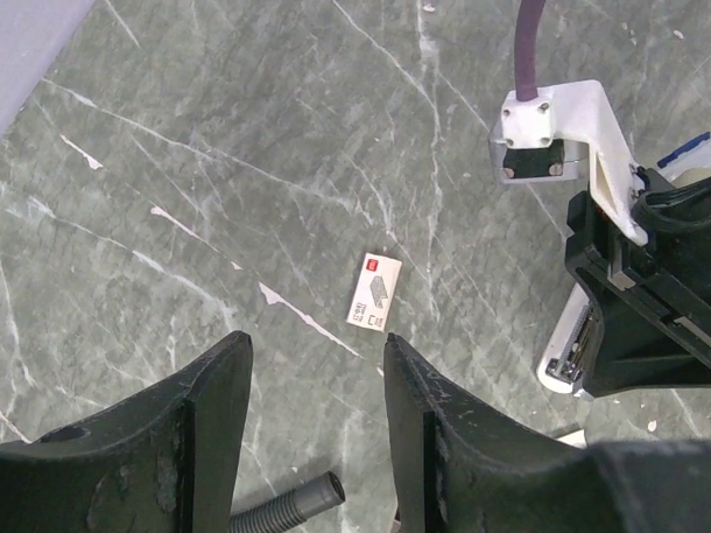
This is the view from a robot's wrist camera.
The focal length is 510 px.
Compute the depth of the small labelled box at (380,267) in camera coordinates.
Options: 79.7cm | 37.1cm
37.1cm

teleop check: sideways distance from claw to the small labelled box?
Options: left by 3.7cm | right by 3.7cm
right by 3.7cm

